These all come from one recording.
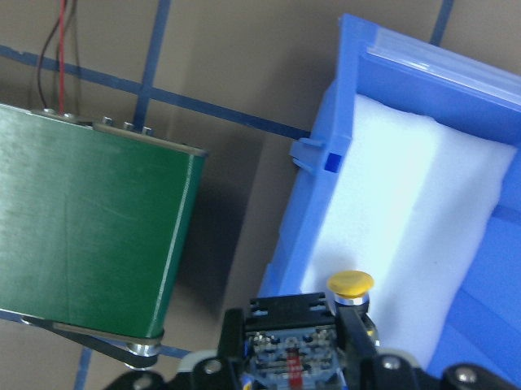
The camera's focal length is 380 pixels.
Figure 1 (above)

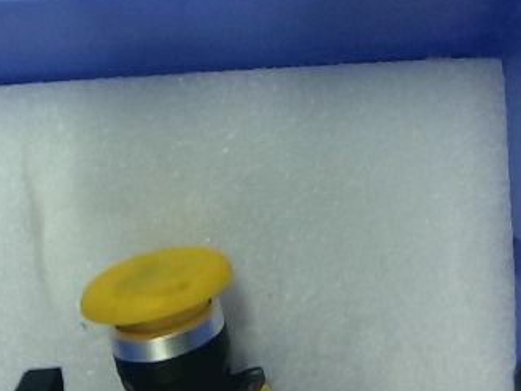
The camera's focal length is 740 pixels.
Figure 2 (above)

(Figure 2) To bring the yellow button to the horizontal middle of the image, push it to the right.
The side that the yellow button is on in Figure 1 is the right.
